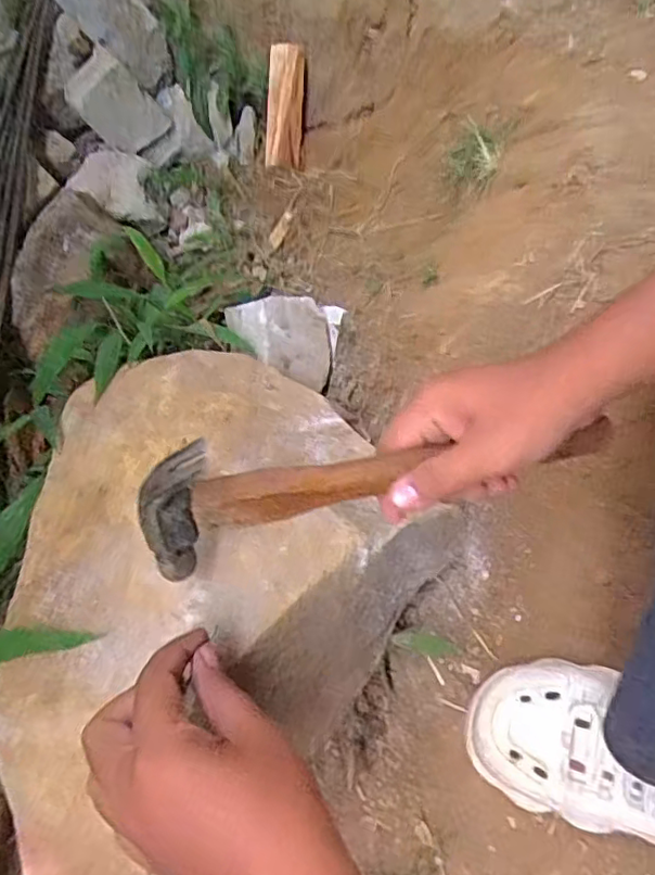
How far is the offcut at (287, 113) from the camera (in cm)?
80.5
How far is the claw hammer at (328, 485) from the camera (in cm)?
38.1
